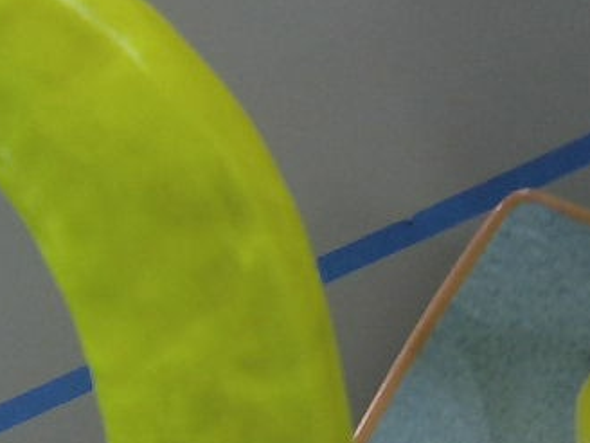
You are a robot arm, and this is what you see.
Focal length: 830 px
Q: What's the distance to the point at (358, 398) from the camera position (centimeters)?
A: 29.8 cm
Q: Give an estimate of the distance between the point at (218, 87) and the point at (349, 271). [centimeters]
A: 18.2 cm
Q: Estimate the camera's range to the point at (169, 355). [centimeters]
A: 12.0 cm
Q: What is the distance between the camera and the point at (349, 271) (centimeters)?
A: 30.6 cm
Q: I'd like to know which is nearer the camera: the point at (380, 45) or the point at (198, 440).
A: The point at (198, 440)
